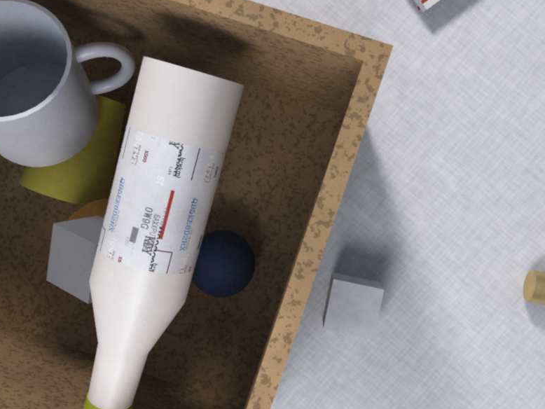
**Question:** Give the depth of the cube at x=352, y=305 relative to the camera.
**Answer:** 0.487 m.

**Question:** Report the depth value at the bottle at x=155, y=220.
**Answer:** 0.334 m.

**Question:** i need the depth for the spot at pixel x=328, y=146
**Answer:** 0.525 m.

